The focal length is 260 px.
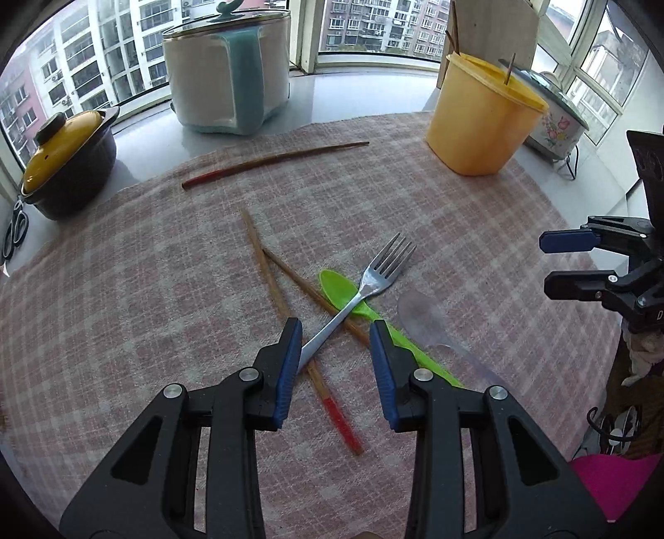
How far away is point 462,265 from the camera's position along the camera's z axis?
22.3 centimetres

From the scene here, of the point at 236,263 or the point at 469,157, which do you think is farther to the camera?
the point at 469,157

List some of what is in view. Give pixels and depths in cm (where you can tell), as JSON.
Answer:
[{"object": "flowered pot", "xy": [556, 125]}, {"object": "yellow lid", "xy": [68, 140]}, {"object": "yellow bucket", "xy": [482, 120], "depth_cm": 21.5}, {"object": "green plastic spoon", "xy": [340, 290], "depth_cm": 19.1}, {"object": "clear plastic spoon", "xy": [423, 319]}, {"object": "metal fork", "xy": [365, 290], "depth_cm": 19.6}]

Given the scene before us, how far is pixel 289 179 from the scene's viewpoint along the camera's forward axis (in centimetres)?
24.6

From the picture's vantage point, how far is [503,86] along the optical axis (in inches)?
6.51

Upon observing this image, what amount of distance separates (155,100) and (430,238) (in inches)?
19.43

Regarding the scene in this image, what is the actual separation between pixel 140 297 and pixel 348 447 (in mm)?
200

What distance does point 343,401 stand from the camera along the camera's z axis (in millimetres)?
157

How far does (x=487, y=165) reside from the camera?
0.28 metres

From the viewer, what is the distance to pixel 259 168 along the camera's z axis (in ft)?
0.82

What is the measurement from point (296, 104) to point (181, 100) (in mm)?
173

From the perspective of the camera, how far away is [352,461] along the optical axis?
0.445 ft

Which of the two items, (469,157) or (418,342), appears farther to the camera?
(469,157)

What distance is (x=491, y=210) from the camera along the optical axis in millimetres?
269

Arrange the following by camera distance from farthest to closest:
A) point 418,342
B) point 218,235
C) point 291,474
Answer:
point 218,235
point 418,342
point 291,474

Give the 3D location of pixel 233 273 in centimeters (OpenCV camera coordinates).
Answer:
(-7.8, 0.9, 19.2)

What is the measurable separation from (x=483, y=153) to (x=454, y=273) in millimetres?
164

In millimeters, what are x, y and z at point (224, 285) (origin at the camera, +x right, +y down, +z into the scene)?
(-84, 18, 186)
